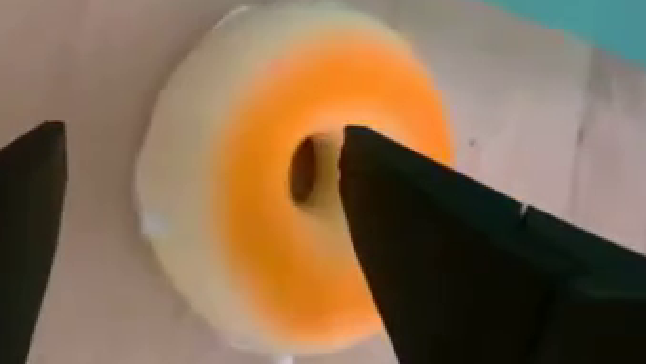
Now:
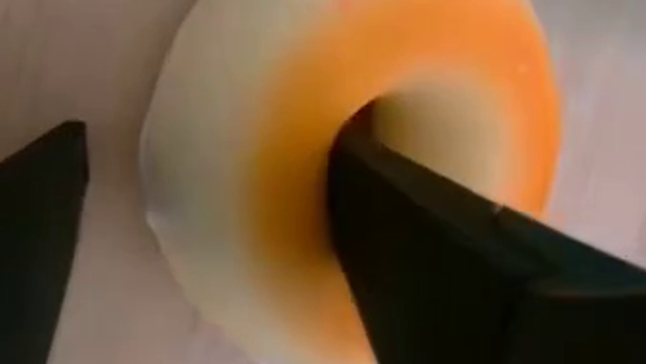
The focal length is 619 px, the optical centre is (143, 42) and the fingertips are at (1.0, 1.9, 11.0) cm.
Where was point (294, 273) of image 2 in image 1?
[257, 264]
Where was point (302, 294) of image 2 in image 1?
[263, 280]
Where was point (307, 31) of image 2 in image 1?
[249, 86]
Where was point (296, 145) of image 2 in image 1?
[248, 173]
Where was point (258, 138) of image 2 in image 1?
[215, 163]
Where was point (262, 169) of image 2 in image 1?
[226, 190]
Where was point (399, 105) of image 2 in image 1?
[323, 140]
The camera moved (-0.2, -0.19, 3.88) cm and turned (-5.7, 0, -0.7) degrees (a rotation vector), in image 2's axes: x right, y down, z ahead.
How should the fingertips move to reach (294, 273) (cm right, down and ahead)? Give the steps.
Same point in image 1: (257, 264)
Lens distortion: small
With the camera's turn undone = (257, 264) rotated by (5.7, 0, 0.7) degrees = (251, 198)
Disparity in y = 198 - 273 = -75 px
Pixels from centre = 198 - 42 = 156 px
Depth = (focal length * move down - pixels from centre * move ahead) / disparity = (619 * (-0.19) - 156 * 3.88) / (-75) = (-117.61 - 605.28) / (-75) = -722.89 / (-75) = 9.6 cm
Right of the camera = (x - centre x) * depth / focal length = (294 - 143) * 9.6 / 619 = 2.3 cm
Down from the camera = (y - centre y) * depth / focal length = (273 - 42) * 9.6 / 619 = 3.6 cm
From the fingertips = (right, down, depth) - fingertips = (2.3, 3.6, 9.6) - (1.0, 1.9, 11.0) = (1.3, 1.7, -1.4) cm
If I closed now, would that point be between the fingertips? maybe
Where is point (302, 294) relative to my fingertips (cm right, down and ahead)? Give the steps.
Same point in image 1: (263, 280)
Lens distortion: small
With the camera's turn undone = (263, 280) rotated by (5.7, 0, 0.7) degrees = (257, 213)
Disparity in y = 213 - 294 = -81 px
Pixels from centre = 213 - 42 = 171 px
Depth = (focal length * move down - pixels from centre * move ahead) / disparity = (619 * (-0.19) - 171 * 3.88) / (-81) = (-117.61 - 663.48) / (-81) = -781.09 / (-81) = 9.6 cm
Right of the camera = (x - centre x) * depth / focal length = (302 - 143) * 9.6 / 619 = 2.5 cm
Down from the camera = (y - centre y) * depth / focal length = (294 - 42) * 9.6 / 619 = 3.9 cm
From the fingertips = (right, down, depth) - fingertips = (2.5, 3.9, 9.6) - (1.0, 1.9, 11.0) = (1.5, 2.0, -1.4) cm
If I closed now, would that point be between the fingertips? maybe
